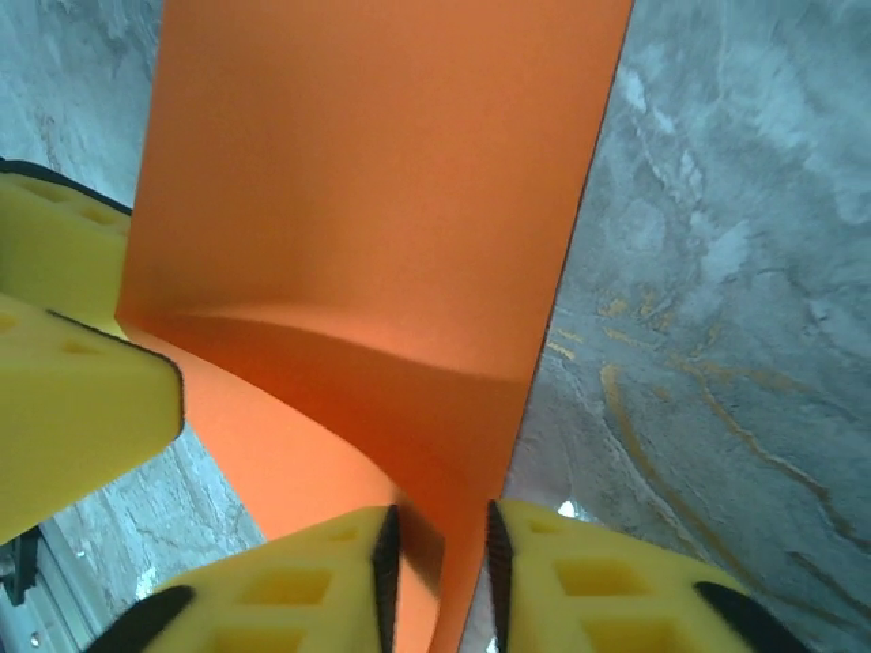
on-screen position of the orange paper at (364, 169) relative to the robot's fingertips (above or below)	above
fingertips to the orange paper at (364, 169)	0.078 m
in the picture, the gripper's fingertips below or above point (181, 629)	above
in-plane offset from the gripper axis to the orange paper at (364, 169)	left by 0.017 m and up by 0.053 m
